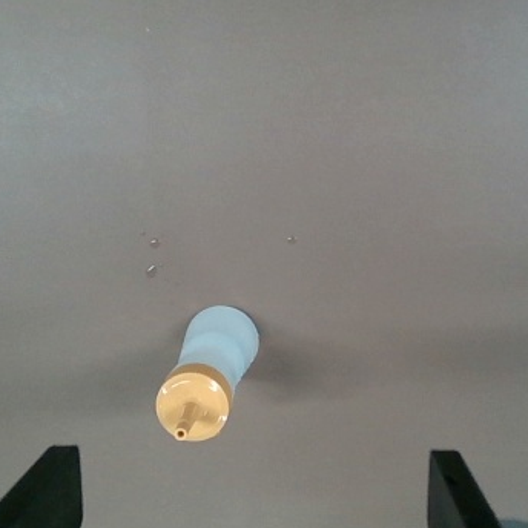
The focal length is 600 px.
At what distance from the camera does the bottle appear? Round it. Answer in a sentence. It's 17 in away.
